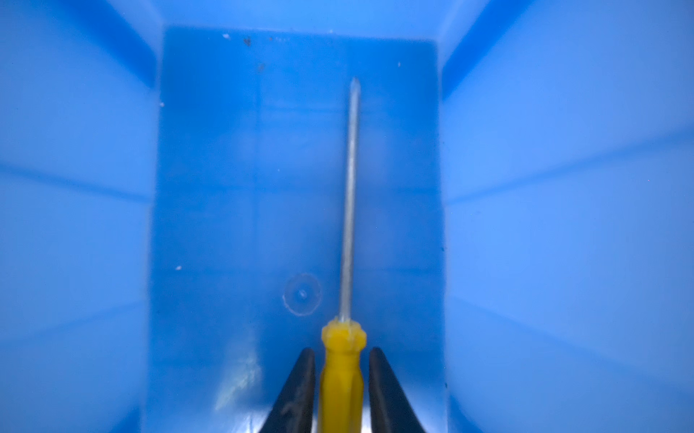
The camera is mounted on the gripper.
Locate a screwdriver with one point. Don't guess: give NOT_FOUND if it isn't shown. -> (342,360)
